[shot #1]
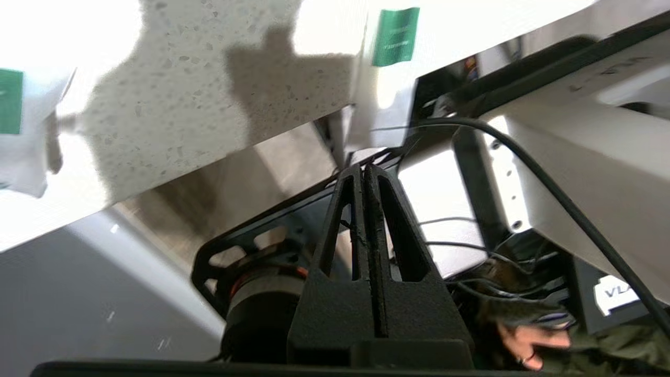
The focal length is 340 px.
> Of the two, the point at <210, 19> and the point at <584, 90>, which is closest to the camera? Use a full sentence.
In the depth comparison of the point at <210, 19> and the point at <584, 90>, the closer one is the point at <210, 19>.
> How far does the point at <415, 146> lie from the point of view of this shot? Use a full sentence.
The distance between the lens and the point at <415, 146> is 301 mm.
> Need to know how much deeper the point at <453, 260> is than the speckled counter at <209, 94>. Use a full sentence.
From the viewpoint, the point at <453, 260> is farther than the speckled counter at <209, 94> by approximately 144 mm.
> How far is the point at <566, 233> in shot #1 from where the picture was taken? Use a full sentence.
The photo places the point at <566, 233> in shot #1 at a depth of 278 mm.
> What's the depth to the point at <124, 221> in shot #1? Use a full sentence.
In camera coordinates, the point at <124, 221> in shot #1 has a depth of 611 mm.
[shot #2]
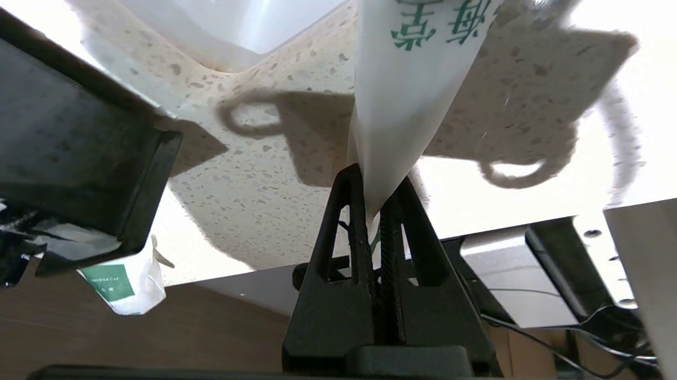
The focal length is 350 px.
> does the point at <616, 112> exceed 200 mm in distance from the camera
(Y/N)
N.
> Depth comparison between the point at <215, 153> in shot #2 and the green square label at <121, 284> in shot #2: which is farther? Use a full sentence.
Checking the point at <215, 153> in shot #2 against the green square label at <121, 284> in shot #2, the farther from the camera turns out to be the green square label at <121, 284> in shot #2.
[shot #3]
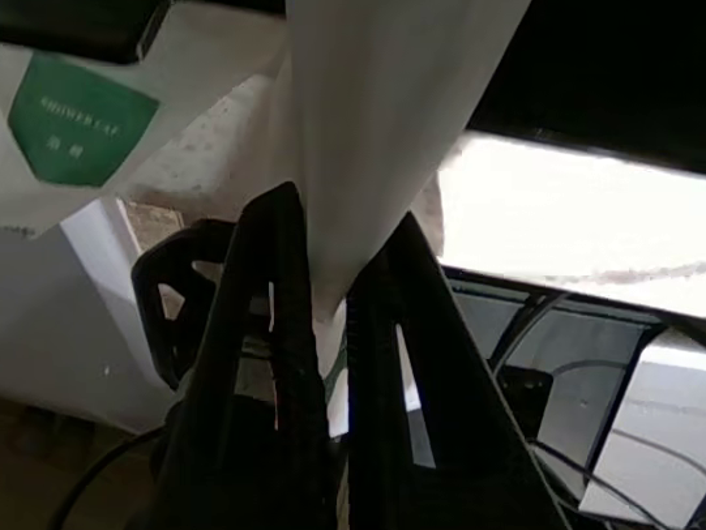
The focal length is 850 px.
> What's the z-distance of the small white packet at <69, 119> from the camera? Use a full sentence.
The small white packet at <69, 119> appears at a camera distance of 176 mm.
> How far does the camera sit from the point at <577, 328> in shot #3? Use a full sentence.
The estimated depth of the point at <577, 328> in shot #3 from the camera is 365 mm.
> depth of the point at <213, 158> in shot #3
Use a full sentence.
The distance from the camera to the point at <213, 158> in shot #3 is 239 mm.
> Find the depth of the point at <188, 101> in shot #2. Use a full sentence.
The z-distance from the camera to the point at <188, 101> in shot #2 is 122 mm.
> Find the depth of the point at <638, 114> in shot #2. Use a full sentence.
Seen from the camera, the point at <638, 114> in shot #2 lies at a depth of 104 mm.
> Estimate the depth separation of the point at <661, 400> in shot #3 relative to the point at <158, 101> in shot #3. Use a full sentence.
Compared with the point at <158, 101> in shot #3, the point at <661, 400> in shot #3 is farther from the lens by 191 mm.
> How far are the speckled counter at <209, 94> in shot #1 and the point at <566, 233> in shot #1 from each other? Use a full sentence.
The speckled counter at <209, 94> in shot #1 and the point at <566, 233> in shot #1 are 288 mm apart.
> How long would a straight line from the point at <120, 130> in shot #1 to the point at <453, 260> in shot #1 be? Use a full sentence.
The Euclidean distance from the point at <120, 130> in shot #1 to the point at <453, 260> in shot #1 measures 298 mm.
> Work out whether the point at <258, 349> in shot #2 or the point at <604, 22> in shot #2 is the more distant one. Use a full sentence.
Of the point at <258, 349> in shot #2 and the point at <604, 22> in shot #2, the one sitting further away is the point at <258, 349> in shot #2.
